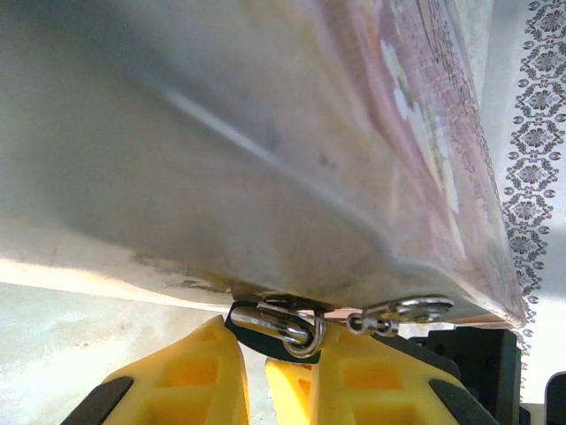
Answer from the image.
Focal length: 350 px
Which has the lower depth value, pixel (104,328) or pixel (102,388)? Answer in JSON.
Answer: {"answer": "pixel (102,388)"}
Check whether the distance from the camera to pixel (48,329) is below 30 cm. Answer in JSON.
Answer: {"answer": true}
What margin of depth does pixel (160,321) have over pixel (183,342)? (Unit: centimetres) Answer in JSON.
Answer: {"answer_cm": 9.5}
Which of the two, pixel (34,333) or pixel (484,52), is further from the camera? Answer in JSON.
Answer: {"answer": "pixel (484,52)"}
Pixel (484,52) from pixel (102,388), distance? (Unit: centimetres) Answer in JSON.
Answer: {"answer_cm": 65.0}
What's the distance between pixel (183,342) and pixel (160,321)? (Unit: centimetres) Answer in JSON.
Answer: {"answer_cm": 10.5}
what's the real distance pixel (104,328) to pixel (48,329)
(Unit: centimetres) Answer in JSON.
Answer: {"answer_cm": 2.3}
